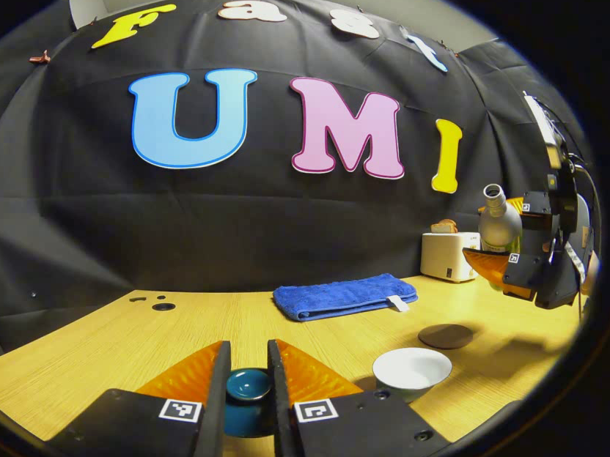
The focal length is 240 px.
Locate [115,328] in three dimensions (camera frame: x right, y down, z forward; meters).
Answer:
(-0.317, 0.202, 0.273)

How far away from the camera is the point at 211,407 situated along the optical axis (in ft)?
0.189

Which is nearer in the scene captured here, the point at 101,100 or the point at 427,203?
the point at 101,100

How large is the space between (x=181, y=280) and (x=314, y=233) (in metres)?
0.392

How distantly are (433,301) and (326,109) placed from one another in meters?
0.624

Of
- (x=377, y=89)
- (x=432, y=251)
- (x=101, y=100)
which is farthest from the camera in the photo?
(x=432, y=251)

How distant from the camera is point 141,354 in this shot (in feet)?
0.713

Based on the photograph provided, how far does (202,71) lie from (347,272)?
771mm

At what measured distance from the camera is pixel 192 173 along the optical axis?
1.641 feet

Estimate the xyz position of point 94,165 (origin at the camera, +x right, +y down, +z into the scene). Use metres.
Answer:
(-0.513, -0.195, 0.393)

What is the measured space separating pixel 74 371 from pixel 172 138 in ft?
1.857

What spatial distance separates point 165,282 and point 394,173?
76.7 cm

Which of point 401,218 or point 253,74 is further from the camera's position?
point 401,218

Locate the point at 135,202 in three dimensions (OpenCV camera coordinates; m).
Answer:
(-0.410, -0.079, 0.463)

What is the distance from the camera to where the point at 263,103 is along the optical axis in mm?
519

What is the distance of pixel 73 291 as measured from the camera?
0.393 m

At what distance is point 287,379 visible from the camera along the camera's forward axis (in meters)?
0.086

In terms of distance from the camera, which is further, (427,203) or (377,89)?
(427,203)

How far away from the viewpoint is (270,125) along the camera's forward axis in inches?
21.18

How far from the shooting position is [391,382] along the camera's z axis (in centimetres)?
15.8

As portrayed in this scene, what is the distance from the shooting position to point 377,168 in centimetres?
66.0

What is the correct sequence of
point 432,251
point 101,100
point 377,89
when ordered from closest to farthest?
point 101,100, point 377,89, point 432,251

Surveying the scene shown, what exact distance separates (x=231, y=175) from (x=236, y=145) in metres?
0.086
